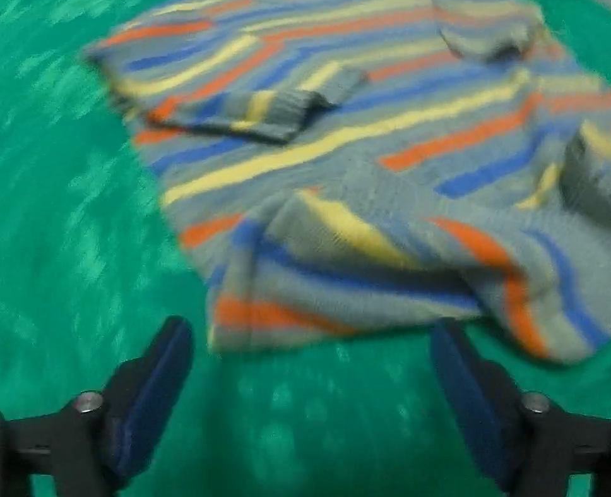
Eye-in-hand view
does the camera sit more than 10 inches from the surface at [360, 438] no
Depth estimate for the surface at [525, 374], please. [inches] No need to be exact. 6
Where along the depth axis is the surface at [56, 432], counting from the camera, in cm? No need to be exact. 6
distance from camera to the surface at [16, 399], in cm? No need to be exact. 14
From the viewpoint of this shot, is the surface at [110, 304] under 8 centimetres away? no
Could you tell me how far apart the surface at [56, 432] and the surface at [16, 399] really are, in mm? 116
